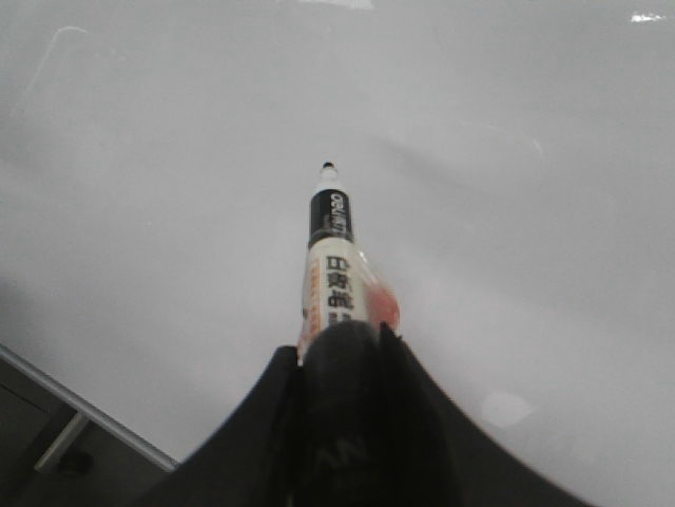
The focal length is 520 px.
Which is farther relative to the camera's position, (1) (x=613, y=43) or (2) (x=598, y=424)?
(1) (x=613, y=43)

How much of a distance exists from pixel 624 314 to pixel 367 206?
0.143m

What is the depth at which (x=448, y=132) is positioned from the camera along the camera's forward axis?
30.0cm

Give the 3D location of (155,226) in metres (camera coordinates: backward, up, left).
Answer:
(-0.369, 0.011, 0.127)

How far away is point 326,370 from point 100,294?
0.379m

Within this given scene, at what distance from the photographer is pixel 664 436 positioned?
0.237 m

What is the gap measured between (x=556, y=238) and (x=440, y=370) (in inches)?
3.59

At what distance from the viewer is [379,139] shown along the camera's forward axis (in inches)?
12.34

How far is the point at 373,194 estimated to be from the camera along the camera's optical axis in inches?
12.09

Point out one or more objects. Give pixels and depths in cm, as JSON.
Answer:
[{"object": "marker", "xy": [331, 254], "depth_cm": 15.2}, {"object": "board", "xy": [158, 158], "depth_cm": 37.6}]

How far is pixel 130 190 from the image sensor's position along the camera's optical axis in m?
0.383

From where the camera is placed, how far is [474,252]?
0.917 ft

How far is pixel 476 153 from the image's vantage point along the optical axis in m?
0.291

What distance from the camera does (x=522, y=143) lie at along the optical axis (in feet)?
0.936

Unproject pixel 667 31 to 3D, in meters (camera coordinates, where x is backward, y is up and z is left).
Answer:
(-0.275, 0.110, -0.175)

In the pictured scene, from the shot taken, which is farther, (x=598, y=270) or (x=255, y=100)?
(x=255, y=100)

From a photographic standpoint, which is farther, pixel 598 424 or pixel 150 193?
pixel 150 193

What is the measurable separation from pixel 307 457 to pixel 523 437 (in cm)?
23.0
